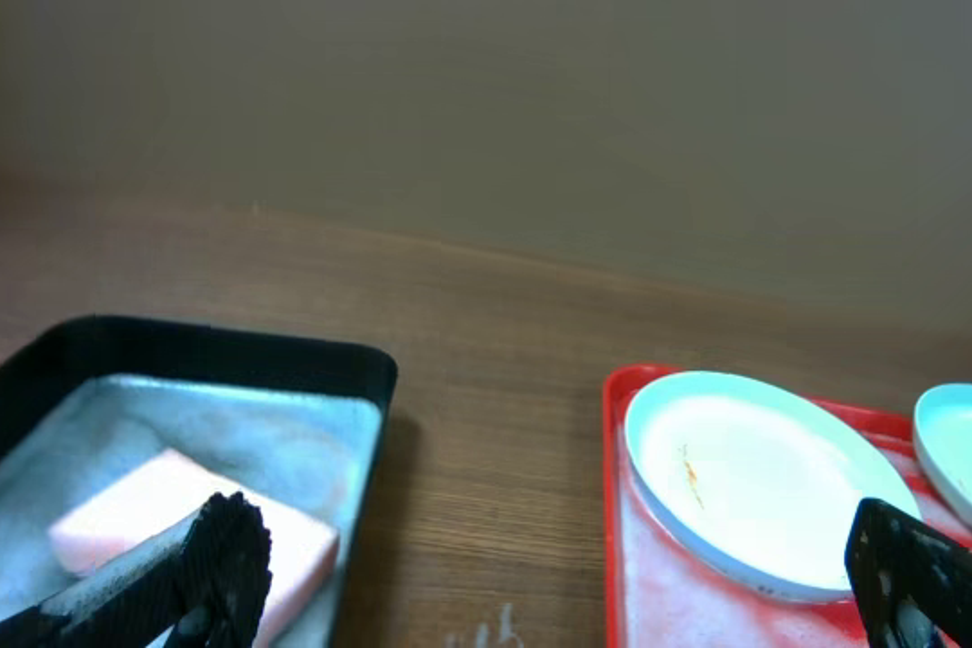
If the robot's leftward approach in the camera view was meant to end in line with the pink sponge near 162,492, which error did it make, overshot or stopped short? stopped short
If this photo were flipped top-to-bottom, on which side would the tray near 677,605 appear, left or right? right
